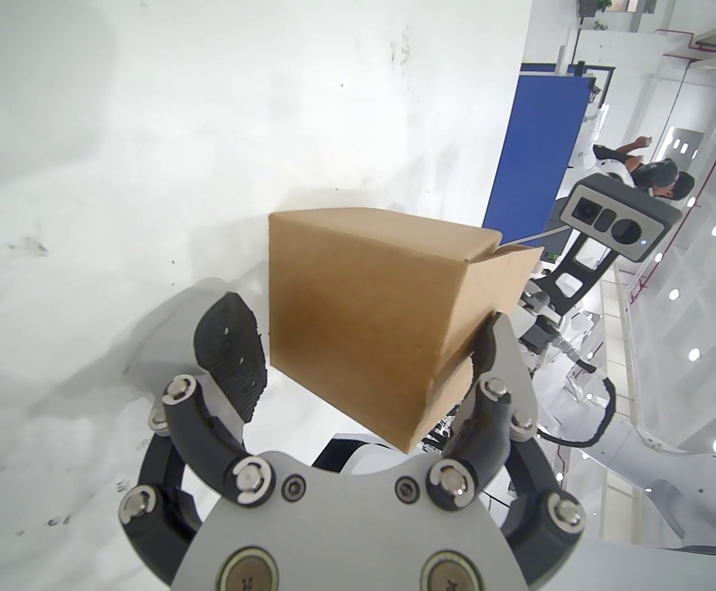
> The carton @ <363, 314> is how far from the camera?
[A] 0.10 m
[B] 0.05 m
A
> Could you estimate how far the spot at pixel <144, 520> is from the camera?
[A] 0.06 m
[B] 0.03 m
A
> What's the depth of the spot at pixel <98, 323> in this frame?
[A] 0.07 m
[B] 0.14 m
A
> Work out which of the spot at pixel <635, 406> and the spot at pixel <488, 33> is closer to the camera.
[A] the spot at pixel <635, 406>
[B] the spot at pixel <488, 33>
B
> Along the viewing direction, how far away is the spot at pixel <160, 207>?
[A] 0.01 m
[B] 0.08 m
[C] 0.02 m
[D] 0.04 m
B
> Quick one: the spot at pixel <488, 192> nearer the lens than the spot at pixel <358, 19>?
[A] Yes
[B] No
B
